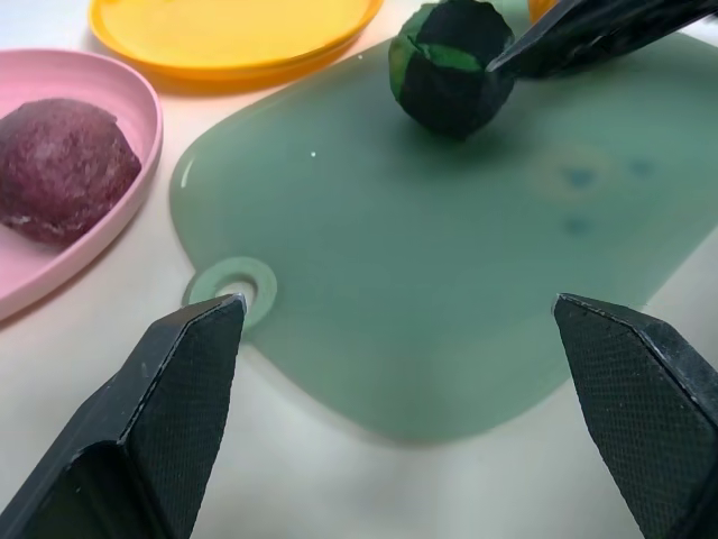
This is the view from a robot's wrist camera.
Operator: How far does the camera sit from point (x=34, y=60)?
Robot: 26 cm
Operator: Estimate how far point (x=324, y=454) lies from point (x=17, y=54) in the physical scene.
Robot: 29 cm
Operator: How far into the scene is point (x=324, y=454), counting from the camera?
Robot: 14 cm
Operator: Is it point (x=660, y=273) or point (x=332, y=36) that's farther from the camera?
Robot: Point (x=332, y=36)
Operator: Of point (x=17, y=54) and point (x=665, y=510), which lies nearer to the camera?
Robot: Point (x=665, y=510)
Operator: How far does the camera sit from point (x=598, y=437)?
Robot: 8 cm
